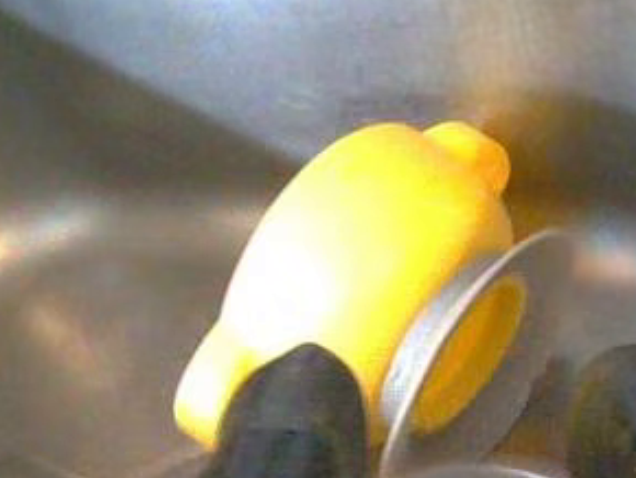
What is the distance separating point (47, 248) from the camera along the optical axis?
1.341 ft

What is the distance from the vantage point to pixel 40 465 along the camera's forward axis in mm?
357

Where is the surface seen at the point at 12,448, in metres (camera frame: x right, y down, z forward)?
(-0.125, 0.086, 0.368)

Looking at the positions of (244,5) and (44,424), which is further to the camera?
(44,424)

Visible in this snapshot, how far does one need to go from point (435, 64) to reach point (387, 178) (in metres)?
0.053

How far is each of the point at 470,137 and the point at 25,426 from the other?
221mm

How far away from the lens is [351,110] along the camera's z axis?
314 millimetres

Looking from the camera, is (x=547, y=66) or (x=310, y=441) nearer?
(x=310, y=441)

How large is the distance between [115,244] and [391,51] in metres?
0.172

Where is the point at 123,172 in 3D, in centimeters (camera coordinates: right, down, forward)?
(-8.1, -2.7, 38.6)

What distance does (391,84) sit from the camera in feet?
0.974

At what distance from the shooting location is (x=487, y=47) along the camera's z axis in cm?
26.7

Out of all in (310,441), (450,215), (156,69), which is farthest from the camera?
(156,69)

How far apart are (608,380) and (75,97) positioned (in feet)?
1.015

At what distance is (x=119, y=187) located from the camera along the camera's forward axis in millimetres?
392

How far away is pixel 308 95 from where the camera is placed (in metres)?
0.318

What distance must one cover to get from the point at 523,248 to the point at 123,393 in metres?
0.192

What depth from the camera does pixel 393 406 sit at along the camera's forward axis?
22.8cm

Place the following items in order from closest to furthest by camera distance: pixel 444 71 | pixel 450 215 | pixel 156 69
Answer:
pixel 450 215
pixel 444 71
pixel 156 69

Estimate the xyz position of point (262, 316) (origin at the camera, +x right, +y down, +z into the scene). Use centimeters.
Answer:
(-1.5, 2.1, 23.6)

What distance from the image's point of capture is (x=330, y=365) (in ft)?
0.315

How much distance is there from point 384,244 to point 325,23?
0.087 metres
